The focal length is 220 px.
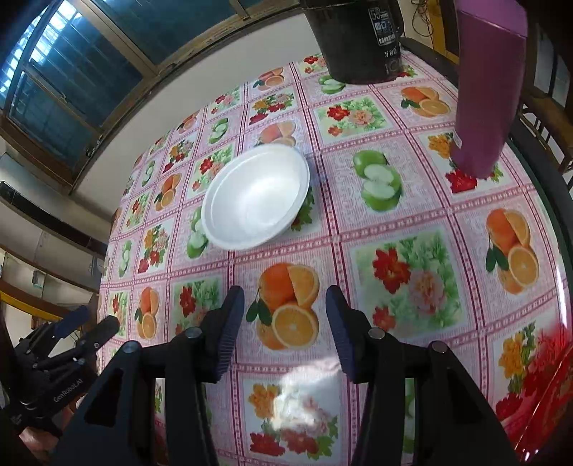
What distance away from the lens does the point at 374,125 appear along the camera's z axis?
24.6 cm

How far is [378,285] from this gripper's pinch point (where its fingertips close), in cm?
9.3

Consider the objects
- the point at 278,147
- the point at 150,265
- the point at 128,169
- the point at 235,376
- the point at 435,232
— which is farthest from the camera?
the point at 128,169

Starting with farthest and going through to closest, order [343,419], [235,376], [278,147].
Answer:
[278,147], [235,376], [343,419]

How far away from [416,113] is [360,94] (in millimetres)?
100

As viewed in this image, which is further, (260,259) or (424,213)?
(260,259)

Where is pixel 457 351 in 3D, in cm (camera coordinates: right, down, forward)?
(14.3, 9.4, 12.0)

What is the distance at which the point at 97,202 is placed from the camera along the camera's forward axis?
1448 mm

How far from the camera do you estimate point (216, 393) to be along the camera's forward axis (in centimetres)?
19.1

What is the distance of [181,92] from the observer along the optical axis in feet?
2.994

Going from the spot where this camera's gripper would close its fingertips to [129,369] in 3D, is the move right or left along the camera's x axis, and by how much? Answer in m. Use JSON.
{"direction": "left", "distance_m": 0.055}

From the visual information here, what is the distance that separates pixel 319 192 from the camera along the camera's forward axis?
23.9cm

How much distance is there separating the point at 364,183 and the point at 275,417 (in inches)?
10.05

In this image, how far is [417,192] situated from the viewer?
0.191 m

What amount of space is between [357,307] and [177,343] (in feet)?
0.492

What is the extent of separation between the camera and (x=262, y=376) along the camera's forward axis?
0.183 m

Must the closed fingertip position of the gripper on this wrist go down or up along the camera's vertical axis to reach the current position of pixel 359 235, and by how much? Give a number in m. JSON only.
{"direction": "up", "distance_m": 0.037}

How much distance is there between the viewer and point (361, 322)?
8.5 cm

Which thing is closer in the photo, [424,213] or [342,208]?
[424,213]

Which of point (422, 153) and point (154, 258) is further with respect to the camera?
point (154, 258)

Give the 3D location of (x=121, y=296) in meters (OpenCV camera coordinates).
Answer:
(-0.320, 0.119, 0.338)

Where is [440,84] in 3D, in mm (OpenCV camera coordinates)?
(256, -250, 225)

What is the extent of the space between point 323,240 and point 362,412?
0.548ft

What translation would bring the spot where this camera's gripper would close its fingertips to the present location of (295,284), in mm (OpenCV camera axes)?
(11, 9, 79)

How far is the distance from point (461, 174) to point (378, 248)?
13.1cm

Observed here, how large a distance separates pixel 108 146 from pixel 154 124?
0.411 meters

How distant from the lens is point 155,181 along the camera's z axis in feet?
1.459
